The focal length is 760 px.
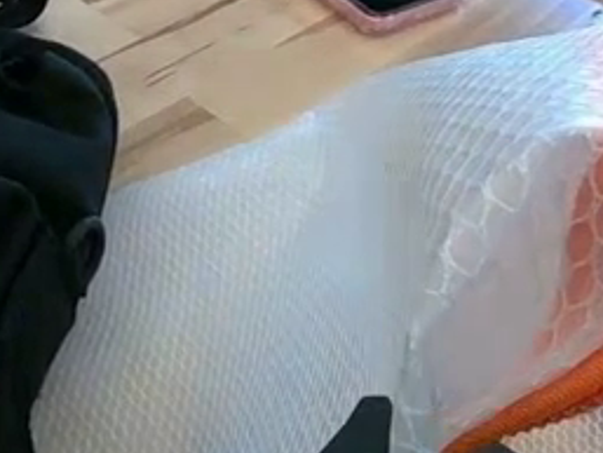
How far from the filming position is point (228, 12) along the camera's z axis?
0.38 metres

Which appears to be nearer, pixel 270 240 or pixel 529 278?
pixel 529 278

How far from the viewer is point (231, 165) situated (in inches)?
10.06

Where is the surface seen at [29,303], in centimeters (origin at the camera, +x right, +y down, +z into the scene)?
(-6.7, 1.9, 18.6)

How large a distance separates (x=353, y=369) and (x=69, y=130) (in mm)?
118

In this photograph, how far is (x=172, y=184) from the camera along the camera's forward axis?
0.833 feet

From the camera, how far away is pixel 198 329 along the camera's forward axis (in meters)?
0.22

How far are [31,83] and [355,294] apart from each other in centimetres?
12.6

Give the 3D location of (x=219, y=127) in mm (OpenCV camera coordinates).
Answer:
(-34, -40, 323)

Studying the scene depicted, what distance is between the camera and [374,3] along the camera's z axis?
39.2cm

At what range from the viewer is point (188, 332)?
8.62 inches

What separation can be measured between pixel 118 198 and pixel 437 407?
0.620 ft

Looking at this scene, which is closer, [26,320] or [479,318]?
[479,318]

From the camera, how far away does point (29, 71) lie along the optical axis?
251 mm

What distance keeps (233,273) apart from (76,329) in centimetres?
4.9

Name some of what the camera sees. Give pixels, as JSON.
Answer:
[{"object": "mesh pouch", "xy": [496, 231]}]

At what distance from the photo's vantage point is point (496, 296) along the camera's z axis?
0.08 metres

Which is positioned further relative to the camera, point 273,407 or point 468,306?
point 273,407
